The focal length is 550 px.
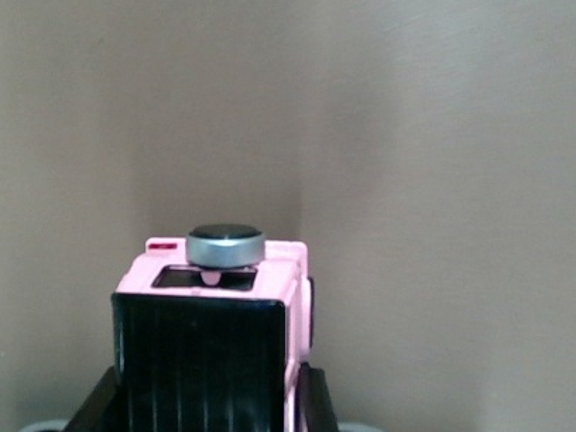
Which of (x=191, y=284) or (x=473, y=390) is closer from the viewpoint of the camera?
(x=191, y=284)

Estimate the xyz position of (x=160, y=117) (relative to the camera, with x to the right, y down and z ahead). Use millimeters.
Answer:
(-48, -37, 201)

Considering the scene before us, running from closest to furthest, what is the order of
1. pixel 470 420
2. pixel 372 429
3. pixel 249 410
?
1. pixel 249 410
2. pixel 372 429
3. pixel 470 420

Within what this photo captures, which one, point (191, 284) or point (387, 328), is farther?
point (387, 328)

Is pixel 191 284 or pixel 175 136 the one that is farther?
pixel 175 136

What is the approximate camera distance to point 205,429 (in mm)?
132

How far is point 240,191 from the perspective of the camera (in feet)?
0.665

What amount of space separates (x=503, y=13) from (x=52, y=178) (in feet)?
0.573

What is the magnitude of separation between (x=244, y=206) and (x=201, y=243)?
0.062 meters

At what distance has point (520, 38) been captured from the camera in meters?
0.190

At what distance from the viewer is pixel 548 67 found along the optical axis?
0.626 ft

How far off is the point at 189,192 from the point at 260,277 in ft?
0.249

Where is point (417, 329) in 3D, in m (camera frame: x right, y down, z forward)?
(0.047, 0.042, 0.206)

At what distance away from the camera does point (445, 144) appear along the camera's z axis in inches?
7.73

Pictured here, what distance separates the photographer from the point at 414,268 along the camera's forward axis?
0.203 metres

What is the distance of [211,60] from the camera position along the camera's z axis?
197 millimetres

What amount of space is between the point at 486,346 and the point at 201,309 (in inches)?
4.83

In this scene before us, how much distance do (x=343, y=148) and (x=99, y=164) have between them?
0.303 feet

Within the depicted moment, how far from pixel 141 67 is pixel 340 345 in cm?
12.8

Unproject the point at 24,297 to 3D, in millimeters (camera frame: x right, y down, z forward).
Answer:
(-106, 33, 213)

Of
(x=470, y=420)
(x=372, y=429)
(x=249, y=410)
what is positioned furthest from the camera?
(x=470, y=420)

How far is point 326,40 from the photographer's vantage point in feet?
0.635

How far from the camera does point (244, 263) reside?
14.3 cm
